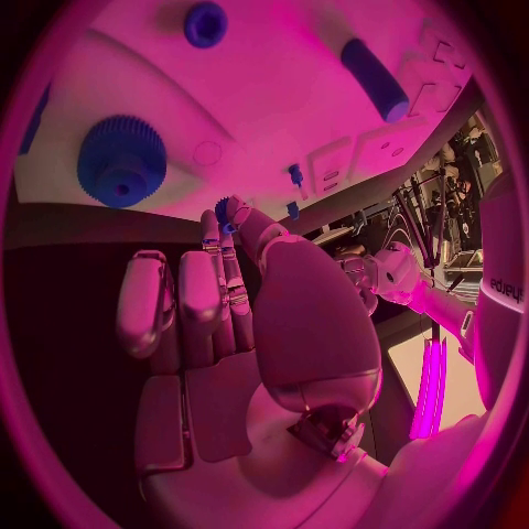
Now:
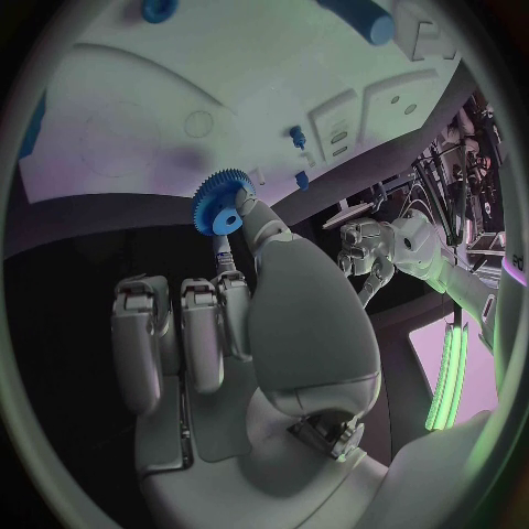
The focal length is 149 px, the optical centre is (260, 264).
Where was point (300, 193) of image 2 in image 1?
[289, 220]
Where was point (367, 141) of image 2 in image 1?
[355, 178]
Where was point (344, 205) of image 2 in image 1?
[326, 229]
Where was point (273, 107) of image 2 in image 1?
[279, 147]
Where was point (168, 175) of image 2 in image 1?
[169, 196]
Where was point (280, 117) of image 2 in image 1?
[283, 155]
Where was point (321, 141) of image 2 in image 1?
[315, 179]
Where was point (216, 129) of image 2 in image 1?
[224, 160]
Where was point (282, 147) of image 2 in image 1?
[280, 181]
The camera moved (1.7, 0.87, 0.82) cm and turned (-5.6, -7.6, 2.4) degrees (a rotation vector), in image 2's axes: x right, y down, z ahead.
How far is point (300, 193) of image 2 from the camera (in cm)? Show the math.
Match in image 1: (289, 220)
Lens distortion: too large to triangulate
Depth ≈ 33.8 cm
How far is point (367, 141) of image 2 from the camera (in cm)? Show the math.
Match in image 1: (355, 178)
Lens distortion: too large to triangulate
Depth ≈ 16.9 cm
